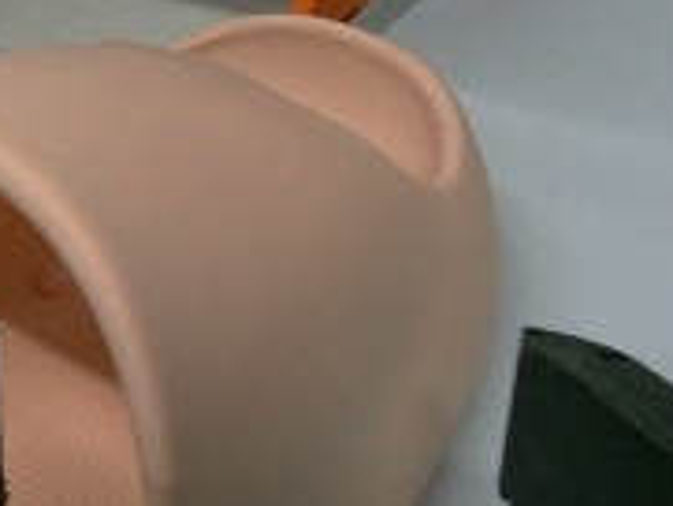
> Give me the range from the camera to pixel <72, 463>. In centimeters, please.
14.7 centimeters
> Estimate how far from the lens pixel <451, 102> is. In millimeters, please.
177 millimeters
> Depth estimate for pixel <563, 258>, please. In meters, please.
0.198 meters
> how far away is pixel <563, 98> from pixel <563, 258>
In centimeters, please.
6.9 centimeters
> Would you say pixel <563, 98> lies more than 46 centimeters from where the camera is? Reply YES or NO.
NO
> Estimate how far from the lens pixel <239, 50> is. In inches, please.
7.9 inches
